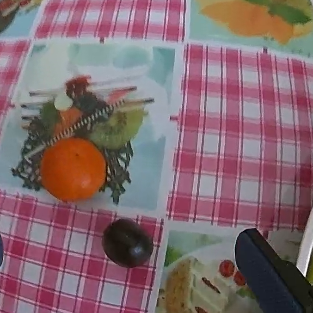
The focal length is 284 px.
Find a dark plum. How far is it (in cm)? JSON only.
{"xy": [128, 242], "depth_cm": 13.6}
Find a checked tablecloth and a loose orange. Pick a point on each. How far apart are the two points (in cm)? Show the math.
Checked tablecloth: at (252, 129), depth ≈ 16.4 cm
Loose orange: at (73, 169), depth ≈ 14.7 cm
Gap in the image plane ≈ 11.1 cm
Depth gap = 16.4 - 14.7 = 1.7 cm
Straight-line distance = √(gap in the image plane² + depth gap²) = √(11.1² + 1.7²) = 11.2 cm
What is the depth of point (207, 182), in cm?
16.1
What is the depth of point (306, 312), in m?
0.057
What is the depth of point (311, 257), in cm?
12.3
